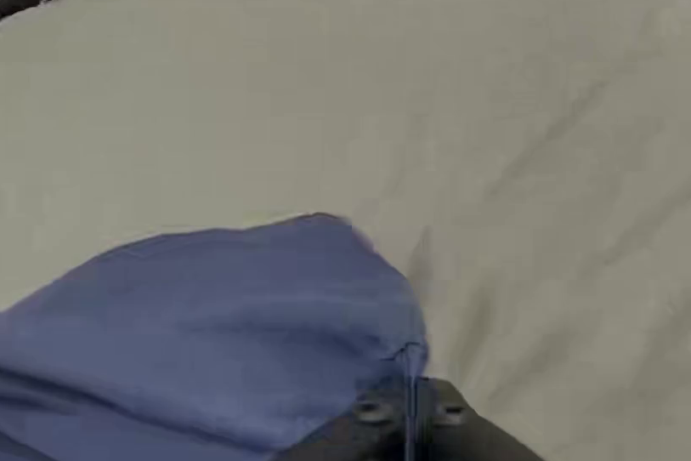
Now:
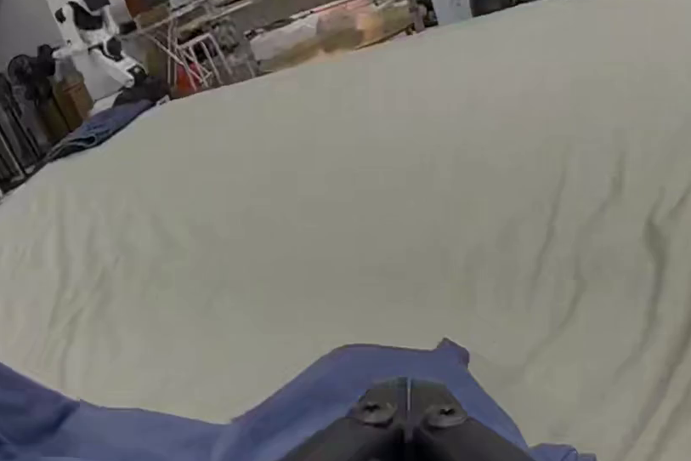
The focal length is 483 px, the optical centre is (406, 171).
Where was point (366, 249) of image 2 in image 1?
[136, 223]
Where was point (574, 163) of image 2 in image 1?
[382, 128]
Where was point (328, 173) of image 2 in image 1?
[129, 116]
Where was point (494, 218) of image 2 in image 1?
[272, 195]
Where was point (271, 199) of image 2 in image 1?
[70, 146]
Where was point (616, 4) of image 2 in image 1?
out of view
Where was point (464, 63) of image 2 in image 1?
out of view
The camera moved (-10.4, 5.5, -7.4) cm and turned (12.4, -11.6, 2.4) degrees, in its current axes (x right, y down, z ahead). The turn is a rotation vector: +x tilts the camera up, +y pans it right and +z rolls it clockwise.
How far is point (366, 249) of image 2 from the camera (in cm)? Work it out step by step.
Match in image 1: (136, 223)
Lens distortion: too large to triangulate
Depth by eye ~ 43.7 cm
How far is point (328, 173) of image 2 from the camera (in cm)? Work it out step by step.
Match in image 1: (129, 116)
Lens distortion: too large to triangulate
Depth by eye ~ 58.9 cm
